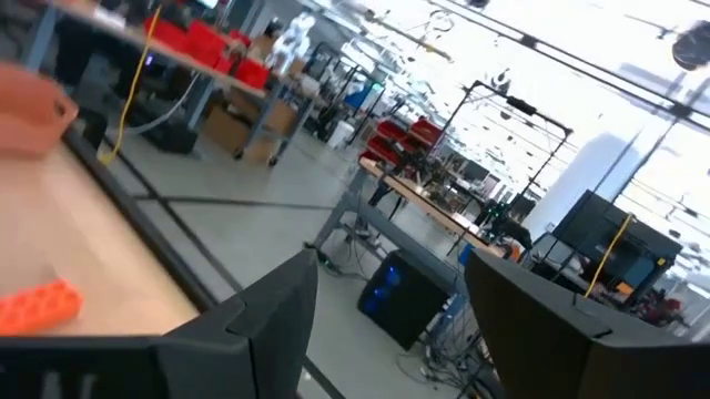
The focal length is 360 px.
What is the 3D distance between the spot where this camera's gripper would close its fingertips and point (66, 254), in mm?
434

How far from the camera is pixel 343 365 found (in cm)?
183.7

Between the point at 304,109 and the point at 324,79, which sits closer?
the point at 304,109

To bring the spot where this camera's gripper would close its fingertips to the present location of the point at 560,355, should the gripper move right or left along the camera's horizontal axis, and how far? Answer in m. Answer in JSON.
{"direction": "right", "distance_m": 0.026}

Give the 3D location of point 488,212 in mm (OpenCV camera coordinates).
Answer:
(965, 83, 2628)

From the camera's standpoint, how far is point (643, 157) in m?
3.522

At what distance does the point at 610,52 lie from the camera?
362.3 centimetres

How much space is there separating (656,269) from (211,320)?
8.811ft

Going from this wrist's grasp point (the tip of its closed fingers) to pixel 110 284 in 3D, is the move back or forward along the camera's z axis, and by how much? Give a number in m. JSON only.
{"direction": "forward", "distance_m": 0.279}

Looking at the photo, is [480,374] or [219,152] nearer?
[480,374]

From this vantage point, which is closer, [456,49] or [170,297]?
[170,297]

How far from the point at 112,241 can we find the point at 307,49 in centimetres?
325.8

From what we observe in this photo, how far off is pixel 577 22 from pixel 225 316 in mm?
4738

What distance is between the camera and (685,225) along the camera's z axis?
3468 millimetres

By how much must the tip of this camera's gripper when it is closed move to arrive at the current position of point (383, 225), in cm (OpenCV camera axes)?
(18.3, 16.4, 254.7)

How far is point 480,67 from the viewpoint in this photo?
4217 mm

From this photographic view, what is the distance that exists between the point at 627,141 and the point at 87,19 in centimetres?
442.9

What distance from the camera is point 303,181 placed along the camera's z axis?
425.5 cm

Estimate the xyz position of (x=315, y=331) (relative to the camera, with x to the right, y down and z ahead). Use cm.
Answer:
(-22.6, 71.5, 195.0)

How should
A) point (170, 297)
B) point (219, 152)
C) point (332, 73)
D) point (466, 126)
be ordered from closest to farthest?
point (170, 297) < point (219, 152) < point (466, 126) < point (332, 73)

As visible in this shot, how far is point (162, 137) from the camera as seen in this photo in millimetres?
2734

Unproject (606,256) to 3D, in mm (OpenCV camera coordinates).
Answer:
(1478, 331, 2108)

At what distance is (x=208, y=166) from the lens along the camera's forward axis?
118.66 inches

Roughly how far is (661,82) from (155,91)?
489.9 centimetres

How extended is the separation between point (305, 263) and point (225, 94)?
12.829ft

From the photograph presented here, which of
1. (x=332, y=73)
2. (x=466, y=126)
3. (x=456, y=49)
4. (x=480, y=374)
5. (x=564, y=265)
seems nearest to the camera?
(x=564, y=265)

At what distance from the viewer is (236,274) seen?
198.4 cm
